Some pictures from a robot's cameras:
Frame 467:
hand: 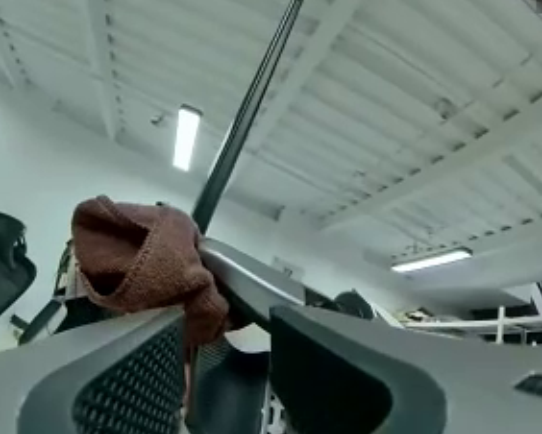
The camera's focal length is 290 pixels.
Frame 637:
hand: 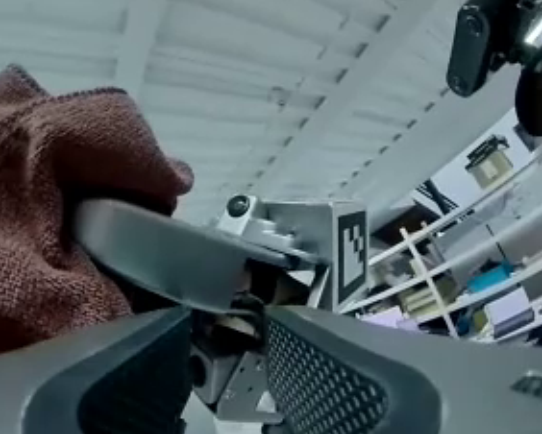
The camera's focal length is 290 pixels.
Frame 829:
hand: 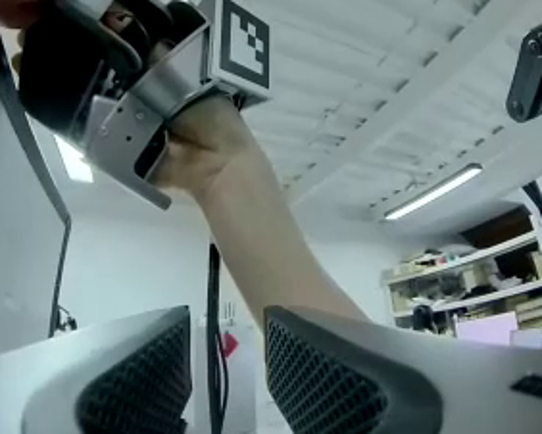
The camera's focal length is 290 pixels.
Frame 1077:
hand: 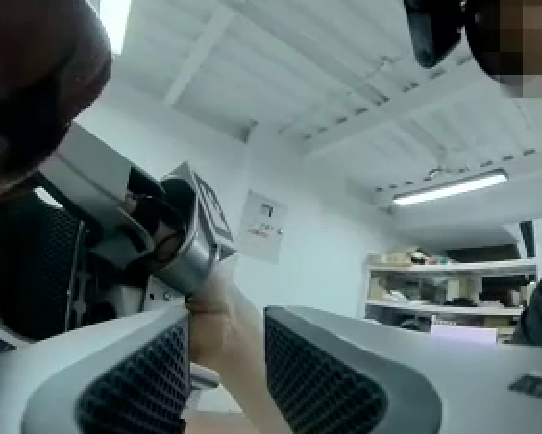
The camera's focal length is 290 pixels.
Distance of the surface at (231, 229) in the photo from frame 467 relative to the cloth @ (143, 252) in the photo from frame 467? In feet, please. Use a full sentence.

The cloth @ (143, 252) in the photo from frame 467 and the surface at (231, 229) in the photo from frame 467 sit about 12.2 feet from each other.

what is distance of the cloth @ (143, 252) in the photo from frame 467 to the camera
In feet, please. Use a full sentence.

The distance between the lens and the cloth @ (143, 252) in the photo from frame 467 is 0.4 feet.

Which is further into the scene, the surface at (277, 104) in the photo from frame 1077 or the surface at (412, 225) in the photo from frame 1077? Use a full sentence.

As for the surface at (277, 104) in the photo from frame 1077 and the surface at (412, 225) in the photo from frame 1077, the farther away is the surface at (412, 225) in the photo from frame 1077.

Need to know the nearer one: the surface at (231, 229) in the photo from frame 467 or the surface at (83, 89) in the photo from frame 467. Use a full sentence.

Of the surface at (231, 229) in the photo from frame 467 and the surface at (83, 89) in the photo from frame 467, the one in front from the camera's view is the surface at (83, 89) in the photo from frame 467.

